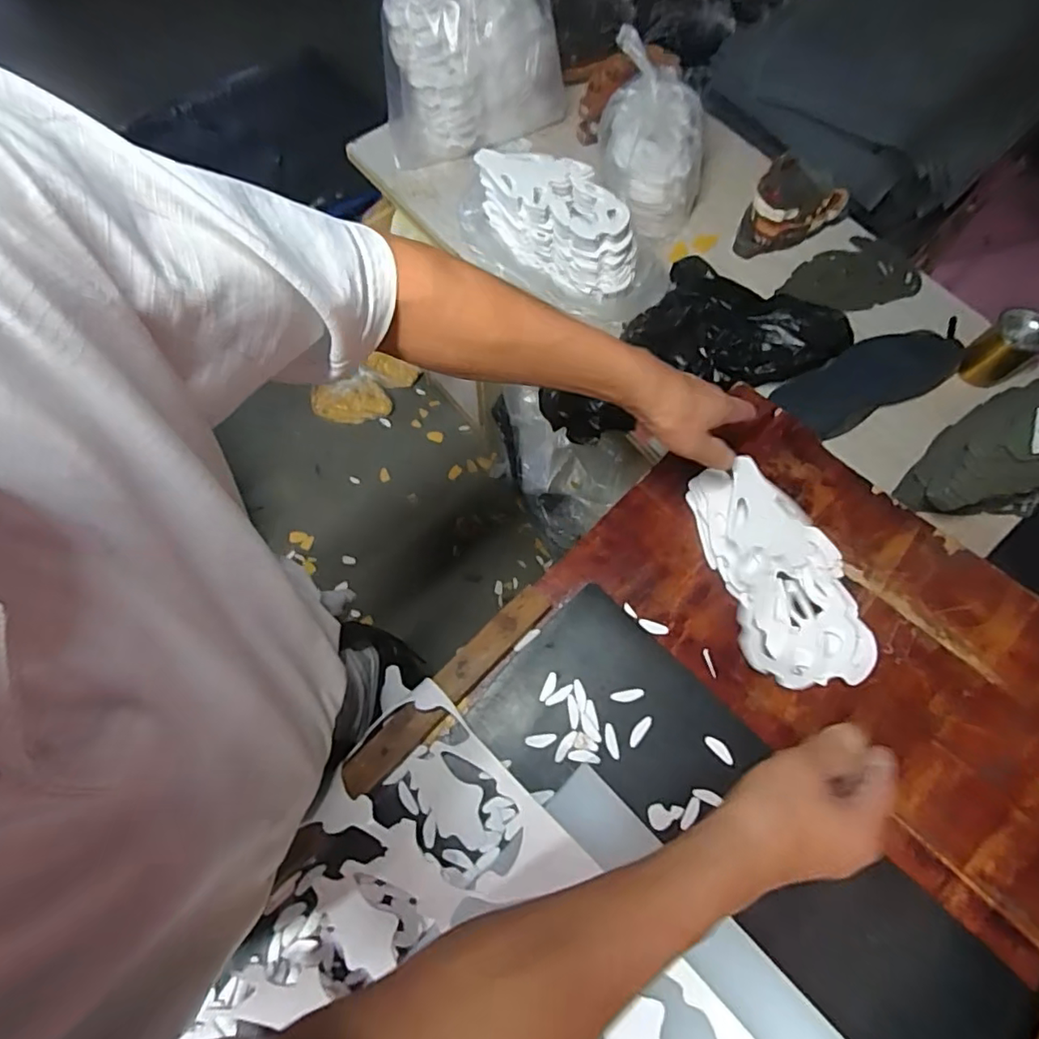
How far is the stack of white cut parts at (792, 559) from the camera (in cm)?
58.1
